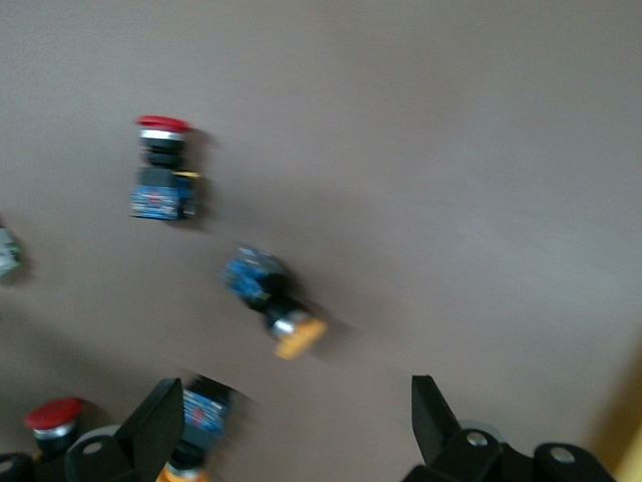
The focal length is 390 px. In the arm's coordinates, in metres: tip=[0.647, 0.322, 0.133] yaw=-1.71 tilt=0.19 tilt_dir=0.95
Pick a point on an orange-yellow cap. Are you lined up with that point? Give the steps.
Orange-yellow cap: pixel (308, 330)
Where the gripper would land: (337, 314)
Error right in the image ≈ -0.016 m
Error up in the image ≈ -0.003 m
Image right, in the arm's axes = (cos(yaw), sin(yaw)) = (cos(-1.71), sin(-1.71)) = (-0.139, -0.990)
Image up, in the arm's axes = (-sin(yaw), cos(yaw)) = (0.990, -0.139)
Move = error right × image right + error up × image up = -0.016 × (-0.139, -0.990) + (-0.003) × (0.990, -0.139) = (-0.001, 0.016) m
Goal = tip + move = (0.647, 0.322) + (-0.001, 0.016) = (0.646, 0.338) m
Length of the move = √((-0.001)² + 0.016²) = 0.016 m
Lined up (within 0.02 m)? 0.016 < 0.02, so yes
